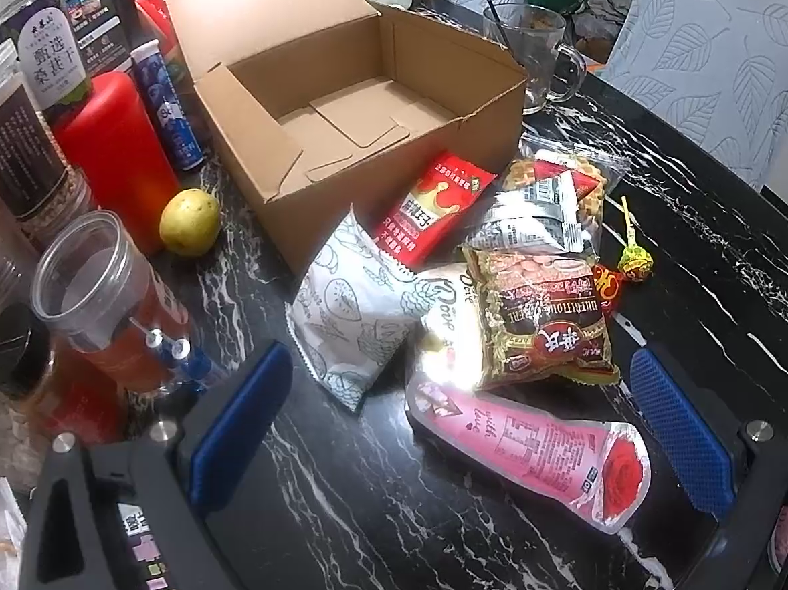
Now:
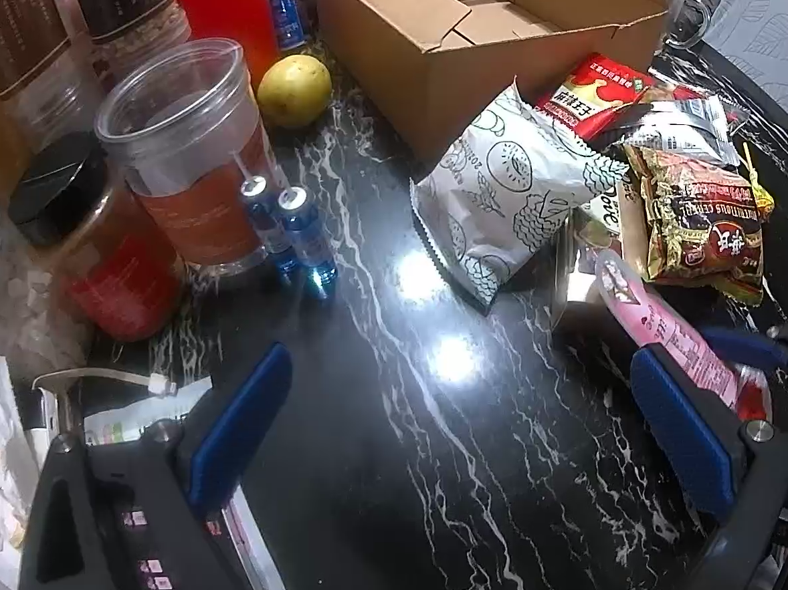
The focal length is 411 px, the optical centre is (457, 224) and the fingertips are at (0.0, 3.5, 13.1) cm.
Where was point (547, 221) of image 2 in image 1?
[384, 342]
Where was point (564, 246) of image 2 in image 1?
[408, 357]
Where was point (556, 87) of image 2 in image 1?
[405, 195]
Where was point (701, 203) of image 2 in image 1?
[530, 306]
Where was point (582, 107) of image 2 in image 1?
[423, 217]
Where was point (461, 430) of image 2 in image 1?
[344, 514]
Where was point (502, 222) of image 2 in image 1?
[349, 345]
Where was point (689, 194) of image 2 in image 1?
[518, 298]
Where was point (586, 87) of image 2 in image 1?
[429, 193]
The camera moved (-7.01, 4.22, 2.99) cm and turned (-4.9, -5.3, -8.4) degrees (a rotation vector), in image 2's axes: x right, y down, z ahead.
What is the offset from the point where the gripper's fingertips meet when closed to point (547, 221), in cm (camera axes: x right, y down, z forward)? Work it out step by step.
Same point in image 1: (384, 342)
Lens distortion: small
Without the rotation = (384, 342) rotated by (4.9, 5.3, 8.4) degrees = (410, 295)
Parallax in x = 410 - 547 = -137 px
Pixels from centre = 410 - 457 = -47 px
Depth = (focal length * move right - pixels from centre * move ahead) / parallax = (411 * (-7.01) - (-47) * 2.99) / (-137) = (-2881.11 - (-140.53)) / (-137) = -2740.58 / (-137) = 20.0 cm
Right of the camera = (x - centre x) * depth / focal length = (547 - 457) * 20.0 / 411 = 4.4 cm
Down from the camera = (y - centre y) * depth / focal length = (221 - 224) * 20.0 / 411 = -0.1 cm
From the fingertips = (right, down, depth) - fingertips = (4.4, -0.1, 20.0) - (0.0, 3.5, 13.1) = (4.4, -3.6, 6.9) cm
Would closing now pinch that exact spot? no
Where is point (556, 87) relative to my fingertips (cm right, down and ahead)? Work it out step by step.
Same point in image 1: (405, 195)
Lens distortion: small
Without the rotation = (405, 195) rotated by (4.9, 5.3, 8.4) degrees = (450, 155)
Parallax in x = 450 - 556 = -106 px
Pixels from centre = 450 - 457 = -7 px
Depth = (focal length * move right - pixels from centre * move ahead) / parallax = (411 * (-7.01) - (-7) * 2.99) / (-106) = (-2881.11 - (-20.93)) / (-106) = -2860.18 / (-106) = 27.0 cm
Right of the camera: about 6.9 cm
Down from the camera: about -9.6 cm
From the fingertips = (right, down, depth) - fingertips = (6.9, -9.6, 27.0) - (0.0, 3.5, 13.1) = (6.9, -13.1, 13.9) cm
Would closing now pinch that exact spot? no
